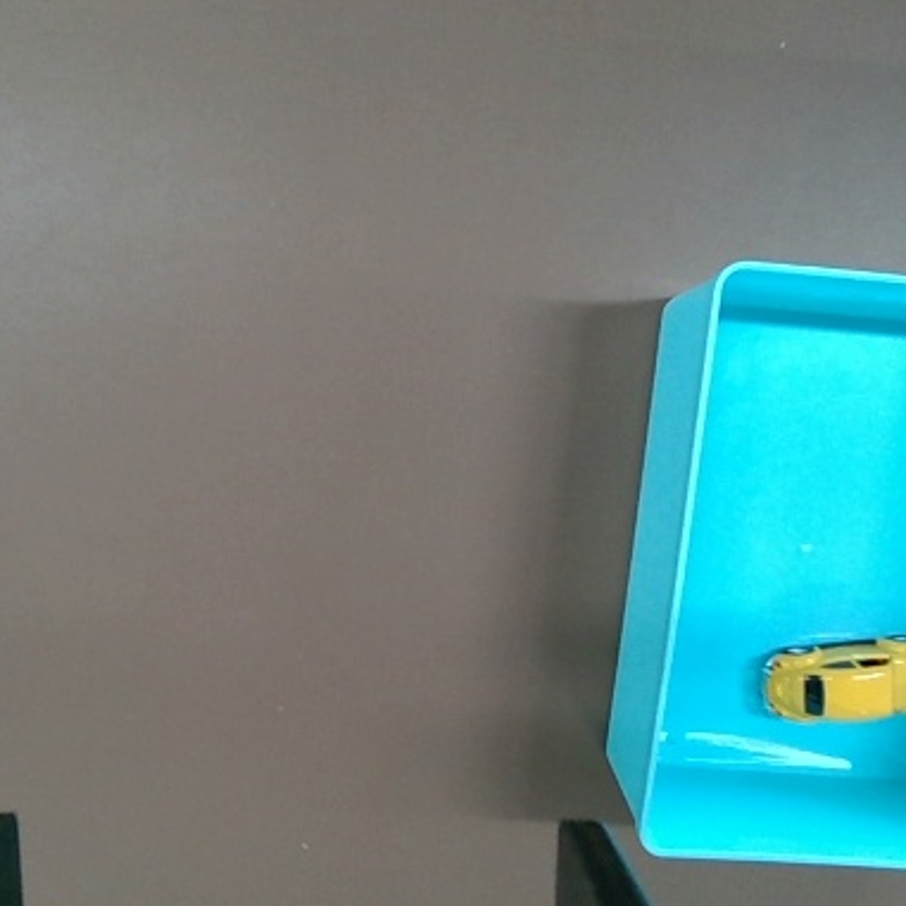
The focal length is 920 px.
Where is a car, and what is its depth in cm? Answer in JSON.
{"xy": [847, 683], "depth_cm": 56.4}
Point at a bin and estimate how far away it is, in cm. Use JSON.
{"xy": [652, 579], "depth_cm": 53.2}
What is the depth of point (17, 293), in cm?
54.7
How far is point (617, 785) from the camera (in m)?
0.60
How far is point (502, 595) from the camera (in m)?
0.58
